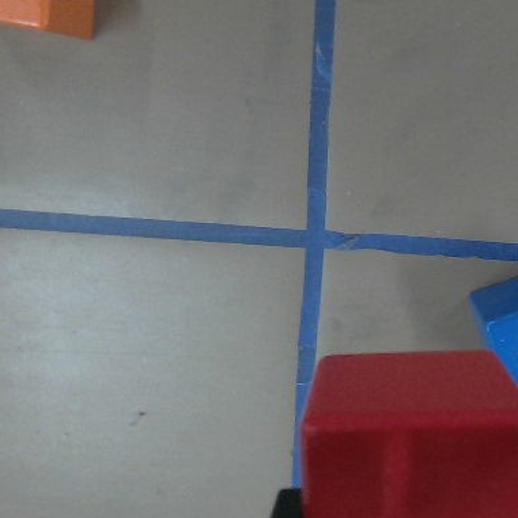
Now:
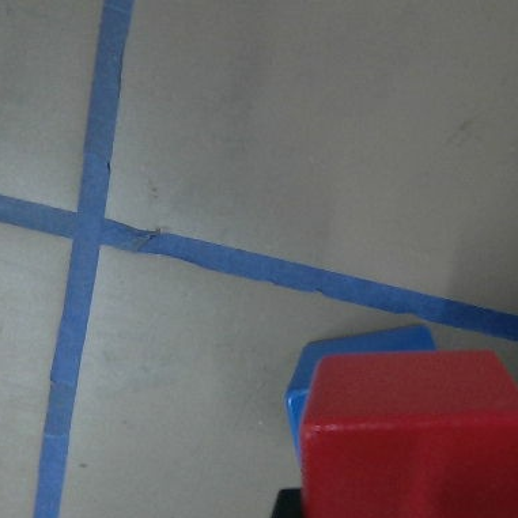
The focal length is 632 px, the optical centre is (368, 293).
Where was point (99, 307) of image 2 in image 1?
[327, 291]
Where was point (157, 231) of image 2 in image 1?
[361, 234]
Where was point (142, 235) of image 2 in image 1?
[352, 238]
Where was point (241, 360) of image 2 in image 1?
[427, 312]
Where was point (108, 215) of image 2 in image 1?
[327, 228]
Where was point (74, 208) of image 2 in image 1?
[304, 227]
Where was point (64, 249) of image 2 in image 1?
[300, 256]
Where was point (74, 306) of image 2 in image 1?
[310, 293]
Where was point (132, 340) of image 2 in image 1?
[352, 310]
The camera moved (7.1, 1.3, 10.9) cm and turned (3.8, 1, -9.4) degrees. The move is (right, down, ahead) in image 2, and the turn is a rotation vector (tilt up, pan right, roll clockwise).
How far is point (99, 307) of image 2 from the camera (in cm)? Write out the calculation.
Match in image 1: (327, 291)
Lens distortion: small
Without the rotation = (327, 291) rotated by (-3.8, -1, 9.4) degrees = (313, 325)
Shift in x = 313 - 99 = 214 px
Pixels from centre = 313 - 368 = -55 px
Depth = (focal length * move right - pixels from centre * move ahead) / shift = (632 * 7.1 - (-55) * 10.9) / 214 = (4487.2 - (-599.5)) / 214 = 5086.7 / 214 = 23.8 cm
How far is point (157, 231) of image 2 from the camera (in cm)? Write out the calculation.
Match in image 1: (361, 234)
Lens distortion: small
Without the rotation = (361, 234) rotated by (-3.8, -1, 9.4) degrees = (356, 275)
Shift in x = 356 - 157 = 199 px
Pixels from centre = 356 - 368 = -12 px
Depth = (focal length * move right - pixels from centre * move ahead) / shift = (632 * 7.1 - (-12) * 10.9) / 199 = (4487.2 - (-130.8)) / 199 = 4618 / 199 = 23.2 cm
